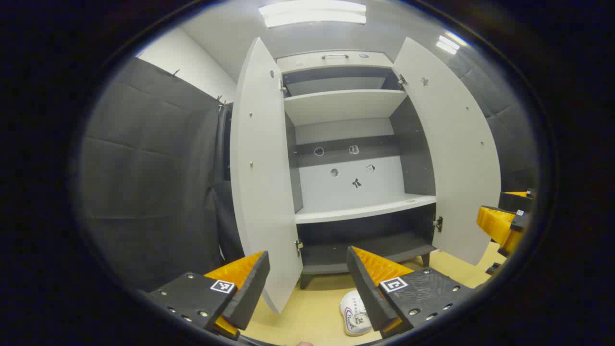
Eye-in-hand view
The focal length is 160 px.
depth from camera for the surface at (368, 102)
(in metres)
About 0.558 m
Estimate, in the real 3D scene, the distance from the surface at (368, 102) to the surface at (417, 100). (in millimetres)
About 229 mm
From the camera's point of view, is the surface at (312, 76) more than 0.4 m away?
Yes
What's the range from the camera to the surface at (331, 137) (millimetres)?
About 697 mm
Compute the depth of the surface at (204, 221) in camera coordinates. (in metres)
About 0.842 m
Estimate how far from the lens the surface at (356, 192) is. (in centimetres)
About 65.7 cm
